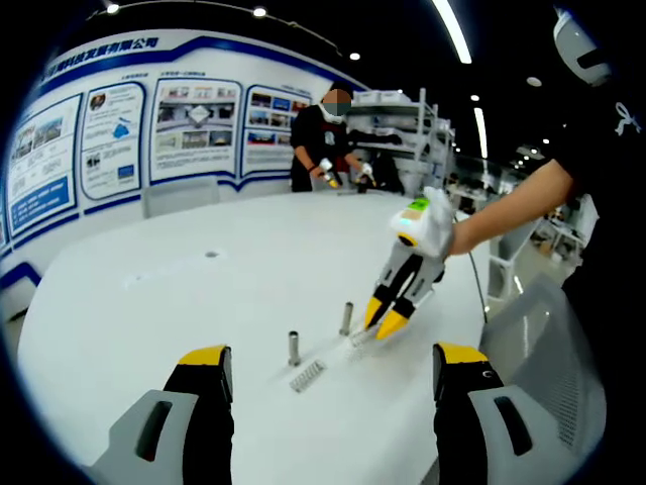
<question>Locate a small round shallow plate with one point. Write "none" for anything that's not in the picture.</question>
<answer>none</answer>
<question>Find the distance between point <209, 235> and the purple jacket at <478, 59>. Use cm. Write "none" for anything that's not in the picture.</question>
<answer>none</answer>
